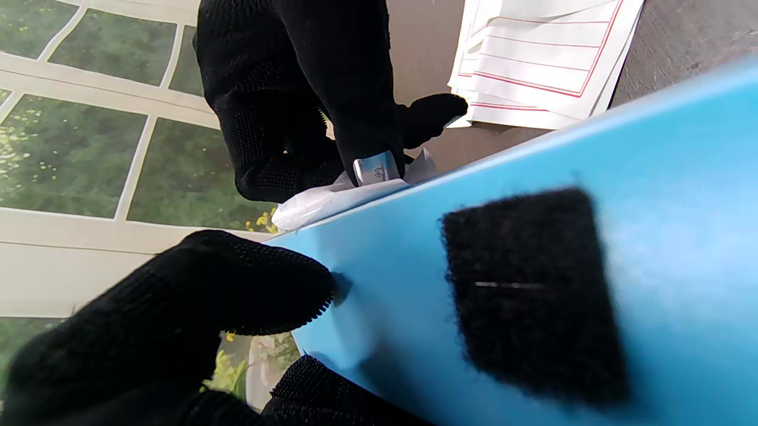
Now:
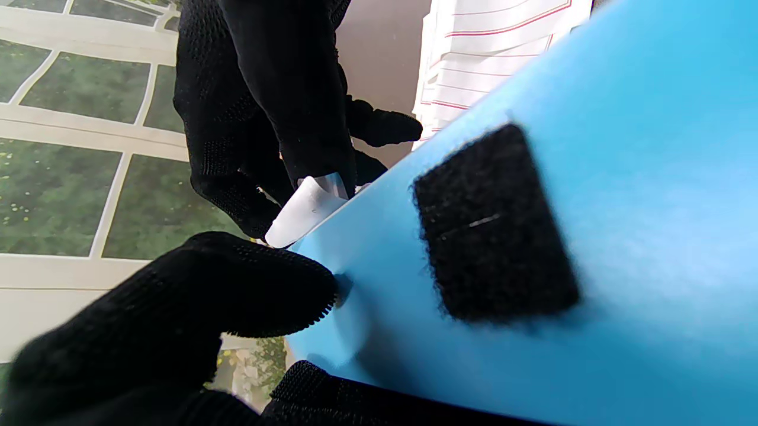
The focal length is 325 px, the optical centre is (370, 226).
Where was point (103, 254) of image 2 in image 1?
[127, 217]
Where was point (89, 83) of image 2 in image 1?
[115, 42]
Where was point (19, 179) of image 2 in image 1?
[47, 137]
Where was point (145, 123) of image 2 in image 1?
[171, 86]
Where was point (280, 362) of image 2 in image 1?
hidden
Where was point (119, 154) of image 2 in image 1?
[145, 116]
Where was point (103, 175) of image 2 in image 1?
[129, 137]
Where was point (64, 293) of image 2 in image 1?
[90, 253]
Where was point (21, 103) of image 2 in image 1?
[49, 60]
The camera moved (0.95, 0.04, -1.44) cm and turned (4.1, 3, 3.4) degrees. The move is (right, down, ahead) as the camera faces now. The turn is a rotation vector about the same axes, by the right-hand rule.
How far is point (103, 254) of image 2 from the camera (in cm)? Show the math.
In image 1: (127, 217)
Lens distortion: small
Without the rotation = (127, 217) rotated by (-4.1, -3, -3.4) degrees = (99, 256)
Parallax in x = 99 − 103 = -4 px, too small to triangulate
Depth ≈ 42.3 cm
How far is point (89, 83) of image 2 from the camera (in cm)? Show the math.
In image 1: (115, 42)
Lens distortion: small
Without the rotation = (115, 42) rotated by (-4.1, -3, -3.4) degrees = (86, 80)
Parallax in x = 86 − 89 = -3 px, too small to triangulate
Depth ≈ 59.0 cm
